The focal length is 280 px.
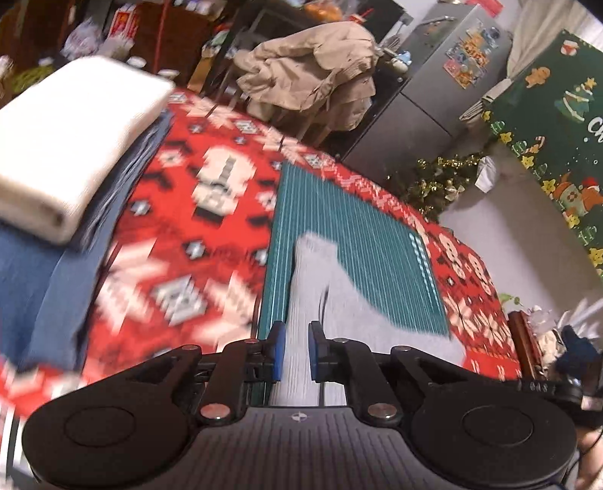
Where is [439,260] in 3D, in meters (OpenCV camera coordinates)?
(0.265, 0.026, 0.499)

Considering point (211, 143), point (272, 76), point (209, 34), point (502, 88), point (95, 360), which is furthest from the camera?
point (209, 34)

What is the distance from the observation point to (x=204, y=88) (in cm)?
135.7

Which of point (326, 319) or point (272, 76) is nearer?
point (326, 319)

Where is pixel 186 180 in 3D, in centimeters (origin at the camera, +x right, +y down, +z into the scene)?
(-12.3, -7.0, 28.1)

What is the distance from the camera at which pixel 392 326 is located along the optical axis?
282mm

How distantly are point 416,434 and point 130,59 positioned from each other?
191.8cm

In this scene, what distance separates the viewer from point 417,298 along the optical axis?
14.71 inches

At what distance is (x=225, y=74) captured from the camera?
52.98 inches

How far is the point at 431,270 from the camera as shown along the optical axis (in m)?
0.452

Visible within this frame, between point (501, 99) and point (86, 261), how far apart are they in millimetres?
1656

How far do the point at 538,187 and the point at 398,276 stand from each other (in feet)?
3.898

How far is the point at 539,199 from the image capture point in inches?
37.67

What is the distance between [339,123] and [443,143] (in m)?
0.807

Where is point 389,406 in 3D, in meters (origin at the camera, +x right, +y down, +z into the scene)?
(0.021, 0.038, 0.058)

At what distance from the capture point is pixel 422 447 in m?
0.043

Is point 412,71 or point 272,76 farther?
point 412,71

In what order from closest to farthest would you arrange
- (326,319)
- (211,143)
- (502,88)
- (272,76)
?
(326,319) → (211,143) → (272,76) → (502,88)

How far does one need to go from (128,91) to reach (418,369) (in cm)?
30.1

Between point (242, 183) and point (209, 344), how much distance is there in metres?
0.200

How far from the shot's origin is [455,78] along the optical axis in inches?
48.04

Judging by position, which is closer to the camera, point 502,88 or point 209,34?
point 502,88

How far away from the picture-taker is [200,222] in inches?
10.14
